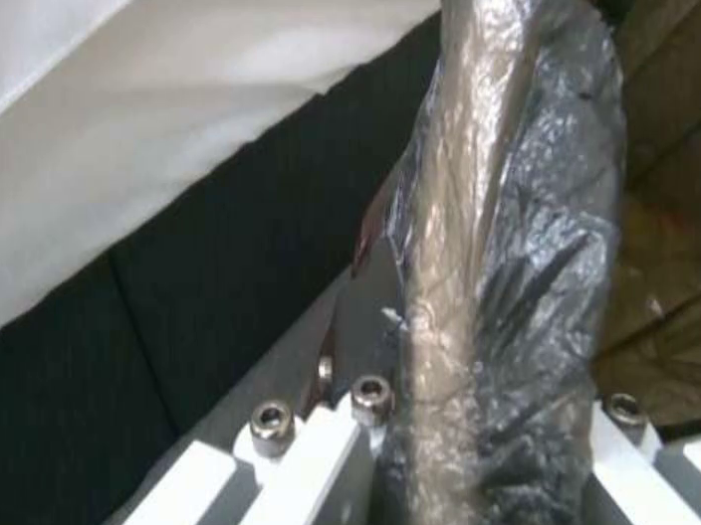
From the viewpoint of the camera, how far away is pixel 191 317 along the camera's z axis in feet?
0.818

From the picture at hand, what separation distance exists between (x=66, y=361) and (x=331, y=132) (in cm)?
16.7

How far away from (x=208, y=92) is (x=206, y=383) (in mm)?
127

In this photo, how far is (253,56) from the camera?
0.220m

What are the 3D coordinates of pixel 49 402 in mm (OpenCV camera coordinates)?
(-141, 49, 220)

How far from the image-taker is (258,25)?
0.215m

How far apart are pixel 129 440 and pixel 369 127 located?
199 millimetres

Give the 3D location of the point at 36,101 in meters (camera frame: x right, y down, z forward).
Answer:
(-0.089, -0.034, 0.135)

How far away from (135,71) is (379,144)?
0.190m

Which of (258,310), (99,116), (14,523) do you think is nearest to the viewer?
(99,116)

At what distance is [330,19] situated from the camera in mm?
255

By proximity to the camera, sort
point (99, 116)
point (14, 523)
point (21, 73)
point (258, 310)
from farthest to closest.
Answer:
point (258, 310)
point (14, 523)
point (99, 116)
point (21, 73)

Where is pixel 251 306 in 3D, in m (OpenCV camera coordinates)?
(-0.058, 0.020, 0.281)

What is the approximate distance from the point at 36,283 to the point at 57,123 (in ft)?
0.199

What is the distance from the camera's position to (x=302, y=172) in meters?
0.279

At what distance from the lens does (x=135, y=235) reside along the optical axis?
21.9cm

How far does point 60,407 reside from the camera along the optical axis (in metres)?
0.220

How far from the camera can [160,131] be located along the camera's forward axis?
7.53 inches

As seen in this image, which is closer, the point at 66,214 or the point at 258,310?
the point at 66,214

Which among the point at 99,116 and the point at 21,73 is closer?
the point at 21,73

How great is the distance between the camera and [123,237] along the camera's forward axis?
21.9 centimetres

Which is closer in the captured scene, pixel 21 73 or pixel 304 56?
pixel 21 73

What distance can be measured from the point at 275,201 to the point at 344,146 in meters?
0.056
